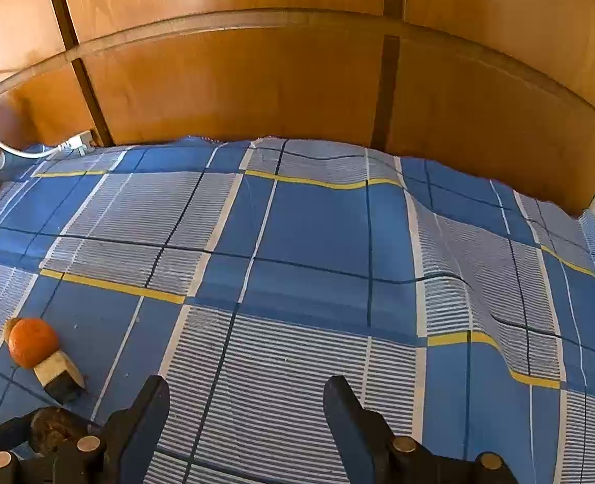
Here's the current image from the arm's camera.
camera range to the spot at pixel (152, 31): 28.9 cm
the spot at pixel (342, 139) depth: 38.6 cm
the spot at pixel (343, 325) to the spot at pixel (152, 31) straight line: 37.8 cm
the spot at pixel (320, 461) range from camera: 15.1 cm
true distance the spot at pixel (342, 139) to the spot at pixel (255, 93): 12.1 cm
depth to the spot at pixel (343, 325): 21.4 cm
